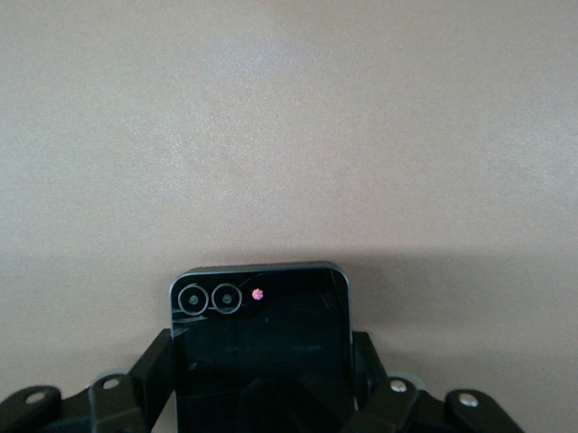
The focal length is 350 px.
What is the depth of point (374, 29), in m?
0.153
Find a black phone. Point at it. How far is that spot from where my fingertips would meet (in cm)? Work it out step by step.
Where the fingertips would meet: at (268, 345), depth ≈ 16.4 cm
Black phone: at (262, 333), depth ≈ 13.9 cm
Forward = object depth − fingertip depth = 13.9 − 16.4 = -2.5 cm
Right of the fingertips ≈ -0.1 cm
Down from the fingertips ≈ -1.4 cm
Total distance = √(forward² + right² + down²) = √((-2.5)² + (-0.1)² + (-1.4)²) = 2.9 cm
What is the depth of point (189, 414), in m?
0.137
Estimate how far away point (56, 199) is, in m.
0.154
